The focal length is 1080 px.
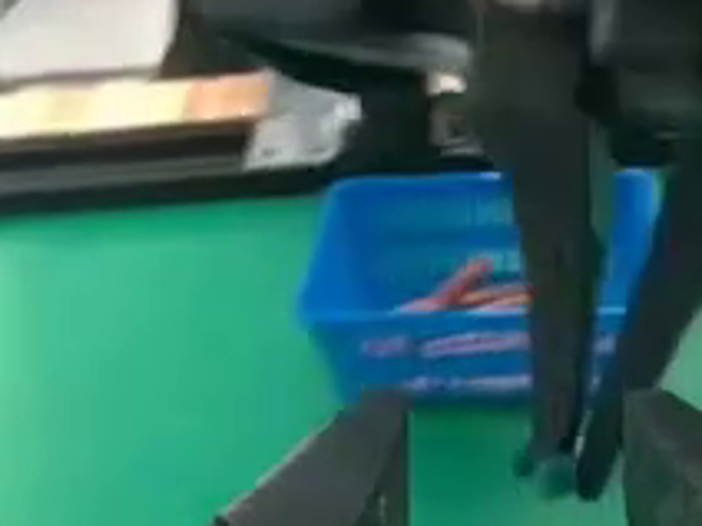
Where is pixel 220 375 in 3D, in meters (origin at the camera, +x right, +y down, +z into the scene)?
(-0.059, 0.051, 0.498)

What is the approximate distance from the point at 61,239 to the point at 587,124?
469 millimetres

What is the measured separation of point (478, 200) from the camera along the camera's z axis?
51.8 centimetres

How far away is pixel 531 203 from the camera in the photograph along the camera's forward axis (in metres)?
0.204

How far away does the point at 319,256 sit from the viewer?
1.540 ft

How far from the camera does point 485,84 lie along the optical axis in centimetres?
19.9

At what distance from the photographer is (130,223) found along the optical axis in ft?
2.041

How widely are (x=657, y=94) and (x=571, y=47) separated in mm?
18

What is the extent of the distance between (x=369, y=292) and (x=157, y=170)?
0.634 ft

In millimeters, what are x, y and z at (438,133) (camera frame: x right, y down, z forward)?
(52, -75, 621)

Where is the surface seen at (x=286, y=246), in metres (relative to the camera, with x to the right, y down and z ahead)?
(-0.033, -0.009, 0.583)

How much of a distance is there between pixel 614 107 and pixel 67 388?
0.367 m

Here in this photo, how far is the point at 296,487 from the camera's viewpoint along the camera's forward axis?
8.1cm

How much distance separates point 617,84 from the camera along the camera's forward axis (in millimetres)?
192

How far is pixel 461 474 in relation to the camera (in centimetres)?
42.7

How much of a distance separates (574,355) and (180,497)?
0.875 feet

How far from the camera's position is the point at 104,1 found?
327.7 cm
